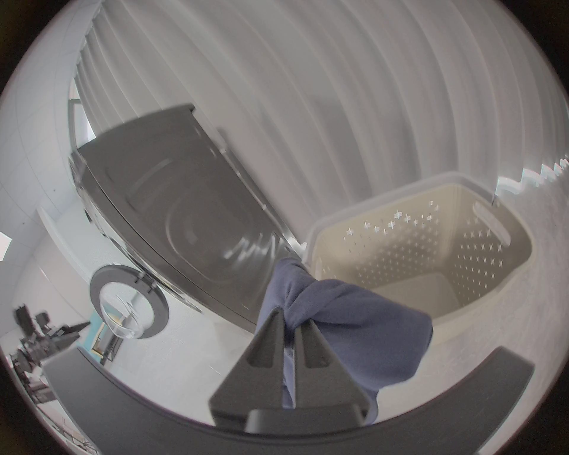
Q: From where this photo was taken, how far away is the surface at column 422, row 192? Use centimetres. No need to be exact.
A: 26
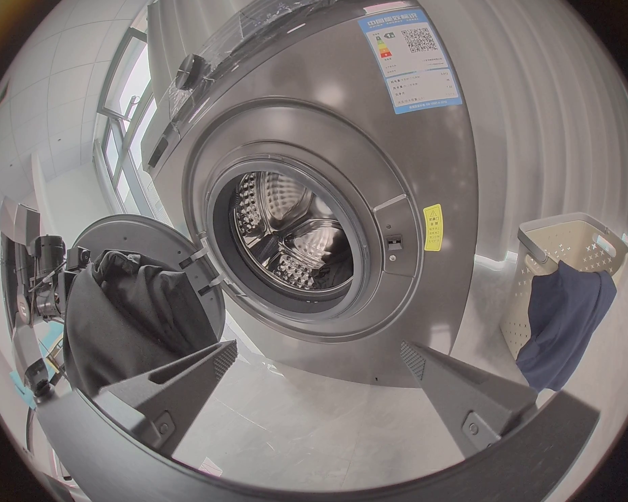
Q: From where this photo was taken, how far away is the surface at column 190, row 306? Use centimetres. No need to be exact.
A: 20
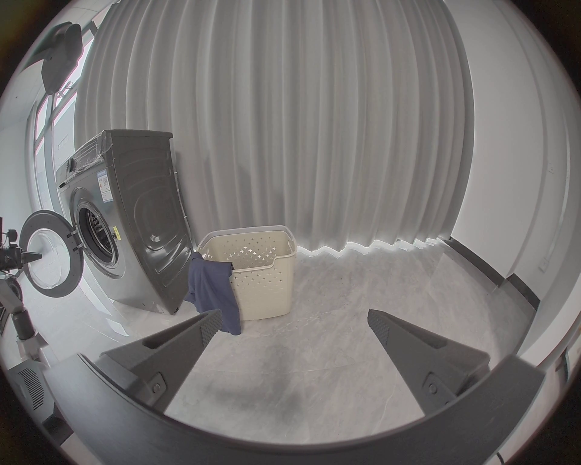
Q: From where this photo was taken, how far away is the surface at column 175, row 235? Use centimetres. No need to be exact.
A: 70
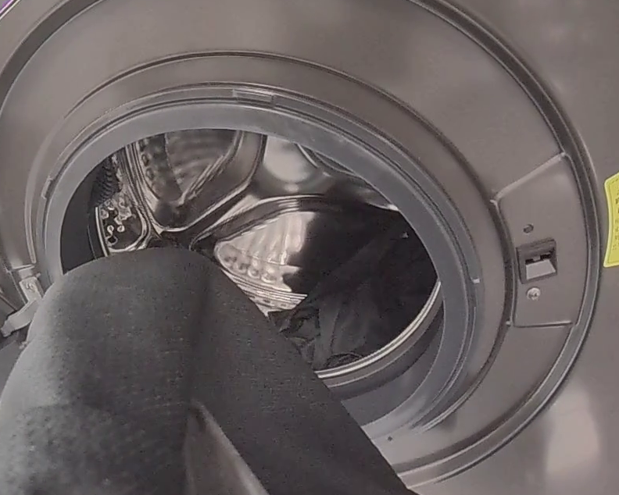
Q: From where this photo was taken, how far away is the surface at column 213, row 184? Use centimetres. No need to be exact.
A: 56
